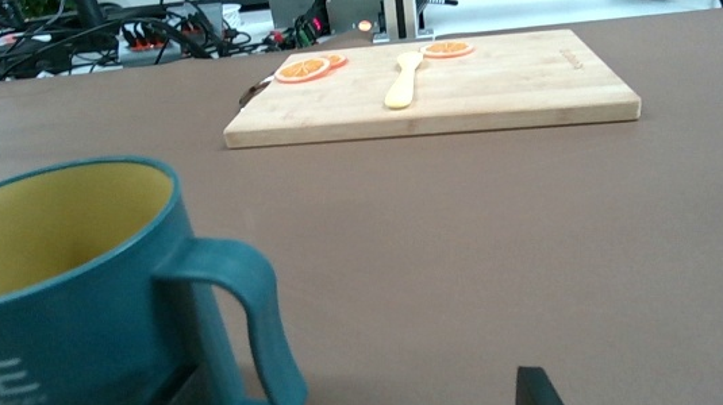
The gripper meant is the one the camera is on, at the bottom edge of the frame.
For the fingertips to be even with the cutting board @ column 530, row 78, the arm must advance 0.31 metres.
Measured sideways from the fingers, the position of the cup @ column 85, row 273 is 0.06 metres to the left.
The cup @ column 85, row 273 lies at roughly 0.13 metres from the camera.
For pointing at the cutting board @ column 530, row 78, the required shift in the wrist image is up.
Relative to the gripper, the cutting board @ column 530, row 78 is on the right.
